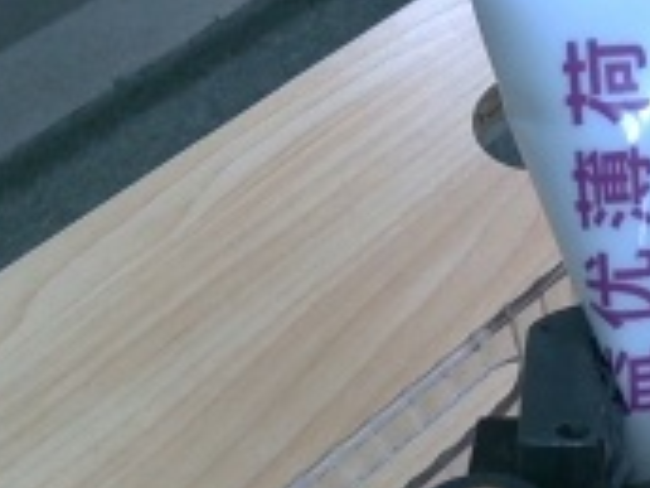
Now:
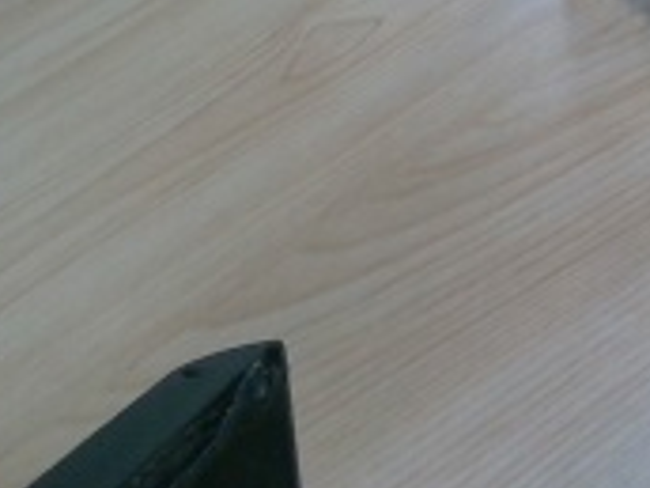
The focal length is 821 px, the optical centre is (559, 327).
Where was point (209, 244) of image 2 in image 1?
out of view
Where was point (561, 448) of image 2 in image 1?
out of view
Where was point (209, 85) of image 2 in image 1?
out of view
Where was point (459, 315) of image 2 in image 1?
out of view
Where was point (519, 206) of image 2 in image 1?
out of view
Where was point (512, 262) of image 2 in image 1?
out of view
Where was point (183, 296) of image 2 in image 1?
out of view
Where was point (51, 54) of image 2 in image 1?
out of view
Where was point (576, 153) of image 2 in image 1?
out of view
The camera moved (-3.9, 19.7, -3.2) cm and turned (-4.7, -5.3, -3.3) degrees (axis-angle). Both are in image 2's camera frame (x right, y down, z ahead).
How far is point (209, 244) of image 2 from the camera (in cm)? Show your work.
Match in image 1: out of view, so can't triangulate
Estimated depth: about 19.9 cm
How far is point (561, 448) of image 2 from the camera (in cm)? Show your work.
Match in image 1: out of view, so can't triangulate
Estimated depth: about 16.8 cm
